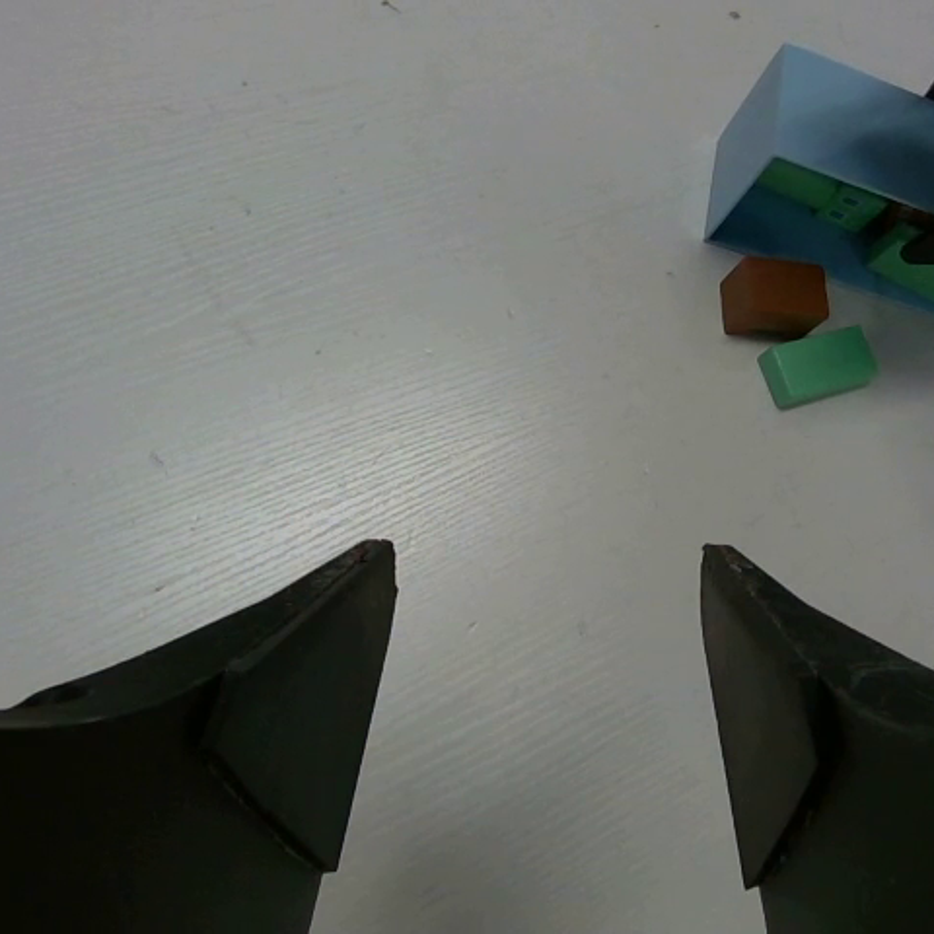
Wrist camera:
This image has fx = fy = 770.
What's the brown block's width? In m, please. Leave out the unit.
0.04
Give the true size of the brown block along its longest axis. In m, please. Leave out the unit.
0.05
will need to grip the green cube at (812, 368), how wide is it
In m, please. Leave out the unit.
0.03
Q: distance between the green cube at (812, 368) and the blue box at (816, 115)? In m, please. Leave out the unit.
0.12
